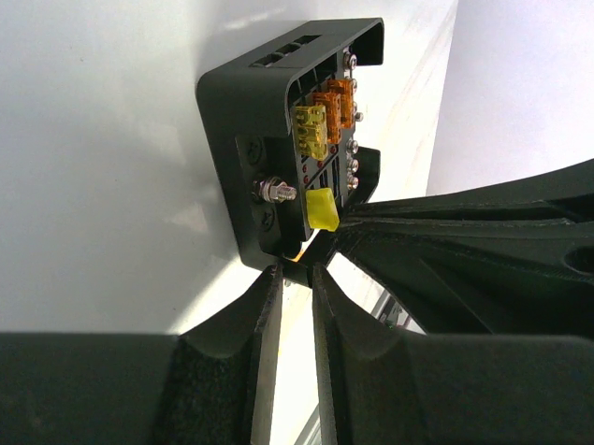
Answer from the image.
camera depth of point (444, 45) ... 485 mm
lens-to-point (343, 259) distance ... 292 mm
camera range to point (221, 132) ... 117 mm
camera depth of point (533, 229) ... 105 mm
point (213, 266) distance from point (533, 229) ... 108 mm
